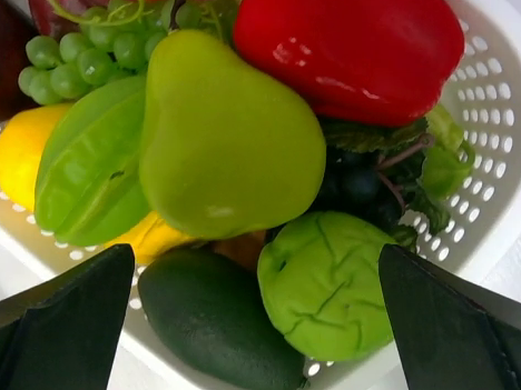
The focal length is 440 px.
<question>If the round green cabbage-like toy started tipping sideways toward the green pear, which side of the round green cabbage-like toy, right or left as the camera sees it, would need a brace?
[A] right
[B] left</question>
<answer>B</answer>
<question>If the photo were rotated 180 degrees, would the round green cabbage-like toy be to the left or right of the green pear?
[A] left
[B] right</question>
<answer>A</answer>
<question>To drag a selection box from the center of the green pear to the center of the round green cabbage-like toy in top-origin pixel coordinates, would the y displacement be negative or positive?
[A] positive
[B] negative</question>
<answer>A</answer>
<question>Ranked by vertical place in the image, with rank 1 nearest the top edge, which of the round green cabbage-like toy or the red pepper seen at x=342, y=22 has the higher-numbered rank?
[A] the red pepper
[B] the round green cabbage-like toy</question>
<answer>B</answer>
